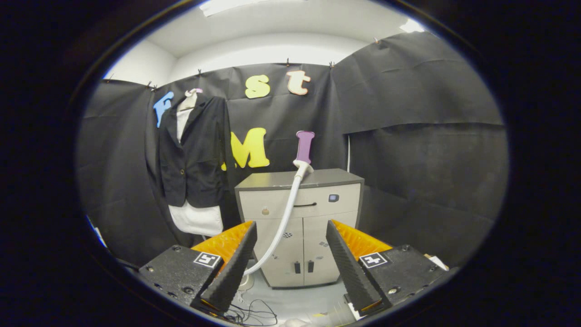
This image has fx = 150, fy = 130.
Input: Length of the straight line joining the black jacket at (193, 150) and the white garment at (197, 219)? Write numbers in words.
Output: Thirty-eight centimetres
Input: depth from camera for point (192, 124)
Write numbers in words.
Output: Fifty-six centimetres
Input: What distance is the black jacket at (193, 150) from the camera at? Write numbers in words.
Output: Fifty-six centimetres
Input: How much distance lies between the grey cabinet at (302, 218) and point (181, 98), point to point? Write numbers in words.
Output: Ninety-six centimetres
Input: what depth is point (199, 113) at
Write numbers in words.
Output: Fifty-seven centimetres
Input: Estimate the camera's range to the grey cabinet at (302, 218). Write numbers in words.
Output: Fifty-five centimetres
